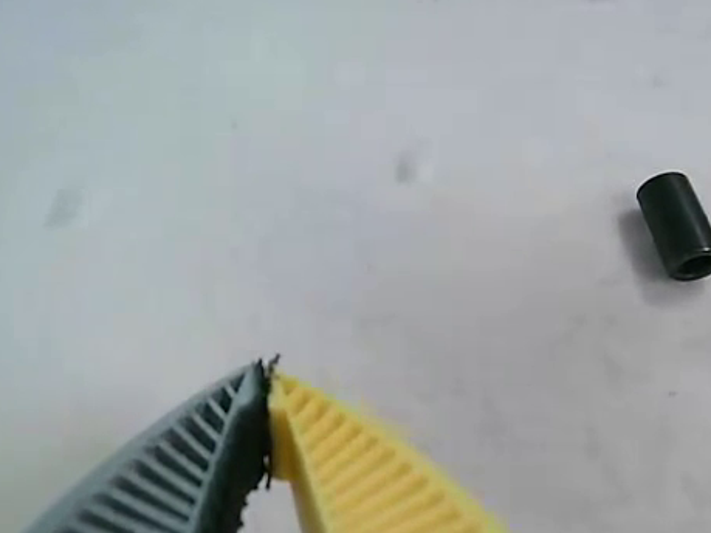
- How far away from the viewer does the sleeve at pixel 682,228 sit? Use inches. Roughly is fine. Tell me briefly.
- Approximately 9 inches.
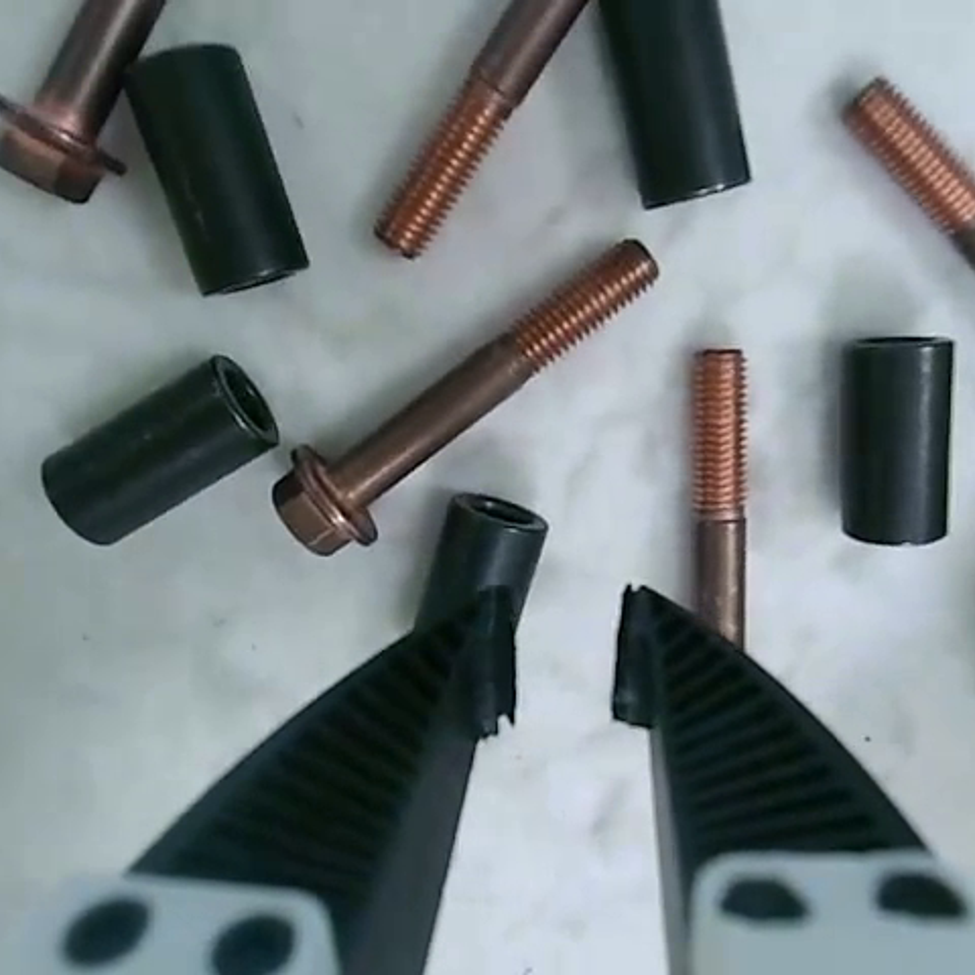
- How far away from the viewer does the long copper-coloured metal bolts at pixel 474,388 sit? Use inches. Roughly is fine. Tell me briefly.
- Approximately 6 inches.
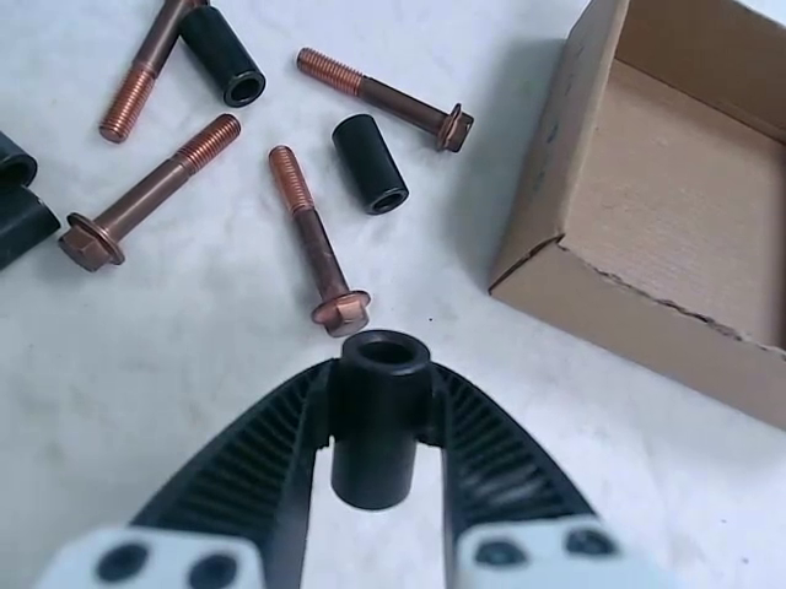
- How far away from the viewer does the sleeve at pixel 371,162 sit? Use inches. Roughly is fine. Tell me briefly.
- Approximately 8 inches.
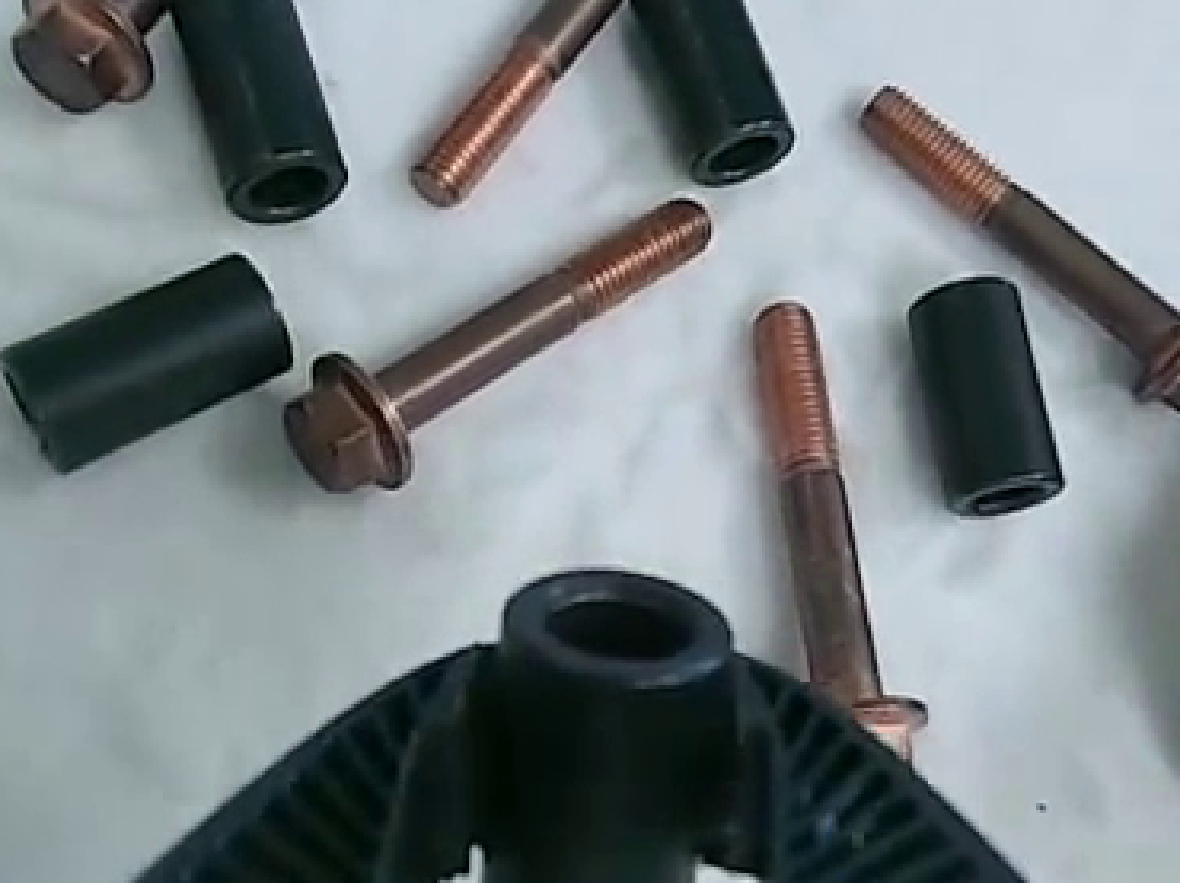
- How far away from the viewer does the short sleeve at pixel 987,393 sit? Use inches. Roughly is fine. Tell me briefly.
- Approximately 9 inches.
